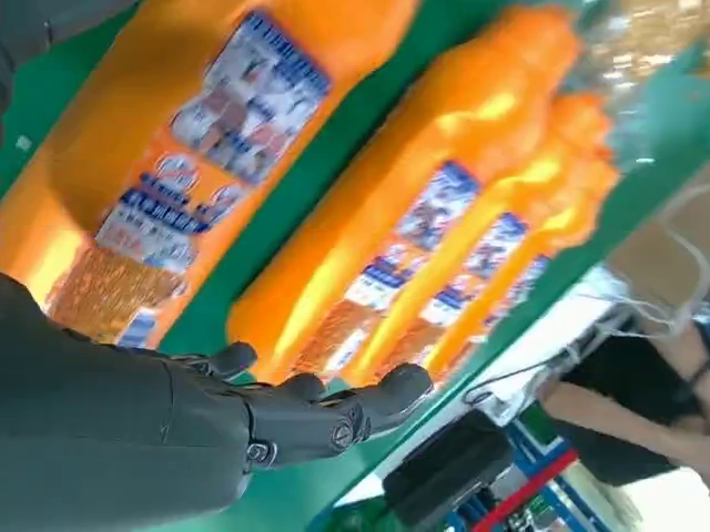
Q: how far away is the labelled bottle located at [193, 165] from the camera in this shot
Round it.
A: 7 inches
